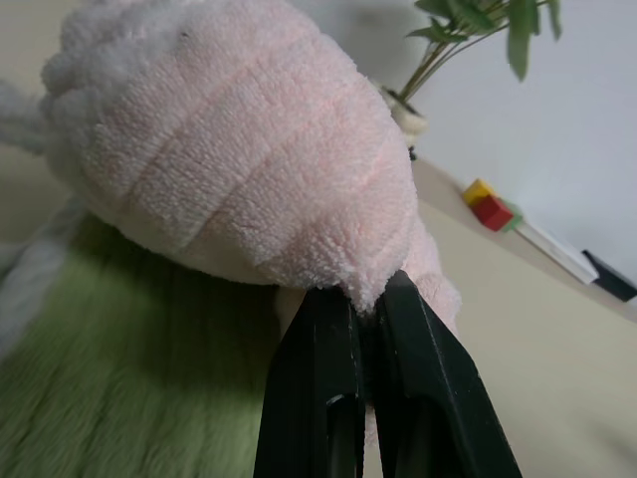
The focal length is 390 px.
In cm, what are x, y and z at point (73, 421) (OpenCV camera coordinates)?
(-5.1, 3.8, 8.2)

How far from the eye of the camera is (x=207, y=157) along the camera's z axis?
72 mm

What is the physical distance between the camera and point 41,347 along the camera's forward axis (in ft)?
0.28

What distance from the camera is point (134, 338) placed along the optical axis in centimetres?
10.0

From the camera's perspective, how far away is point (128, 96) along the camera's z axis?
0.241 ft

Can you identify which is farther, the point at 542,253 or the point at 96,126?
the point at 542,253

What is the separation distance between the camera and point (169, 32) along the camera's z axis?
0.255 ft

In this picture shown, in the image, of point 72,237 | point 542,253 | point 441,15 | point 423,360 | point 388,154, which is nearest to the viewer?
point 423,360

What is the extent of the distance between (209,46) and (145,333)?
0.07 metres

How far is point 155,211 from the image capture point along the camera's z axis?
0.08 m

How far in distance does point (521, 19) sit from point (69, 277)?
19.48 inches

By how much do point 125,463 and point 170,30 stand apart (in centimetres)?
9.1

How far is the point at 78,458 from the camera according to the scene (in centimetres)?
8.0

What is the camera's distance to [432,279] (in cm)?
10.4

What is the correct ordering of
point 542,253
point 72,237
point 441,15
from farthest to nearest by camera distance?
1. point 542,253
2. point 441,15
3. point 72,237

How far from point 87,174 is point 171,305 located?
4.6 cm

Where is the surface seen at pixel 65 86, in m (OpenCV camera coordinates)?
(-0.054, -0.033, 0.083)

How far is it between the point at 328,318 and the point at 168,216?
36 mm

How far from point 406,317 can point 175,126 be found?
5.5 cm

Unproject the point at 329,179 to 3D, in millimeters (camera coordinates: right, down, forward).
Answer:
(2, -11, 74)

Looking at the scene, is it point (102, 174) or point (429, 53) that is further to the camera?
point (429, 53)

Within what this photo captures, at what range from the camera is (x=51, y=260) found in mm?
102

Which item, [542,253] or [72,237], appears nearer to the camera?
[72,237]
